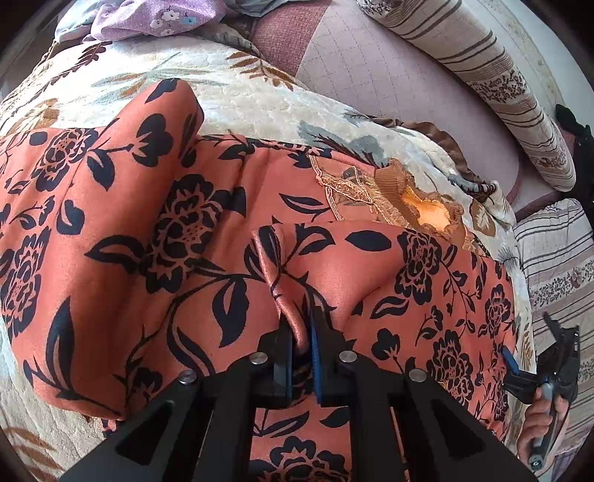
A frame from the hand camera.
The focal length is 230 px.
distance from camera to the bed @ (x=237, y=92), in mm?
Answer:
203 mm
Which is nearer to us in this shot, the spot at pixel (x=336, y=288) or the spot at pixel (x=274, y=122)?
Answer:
The spot at pixel (x=336, y=288)
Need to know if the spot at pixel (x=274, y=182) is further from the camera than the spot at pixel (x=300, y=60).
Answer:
No
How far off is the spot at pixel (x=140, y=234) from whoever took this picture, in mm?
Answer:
80 mm
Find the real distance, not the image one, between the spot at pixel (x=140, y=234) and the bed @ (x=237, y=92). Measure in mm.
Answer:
213 mm
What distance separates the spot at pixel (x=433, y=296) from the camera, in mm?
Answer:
176 mm
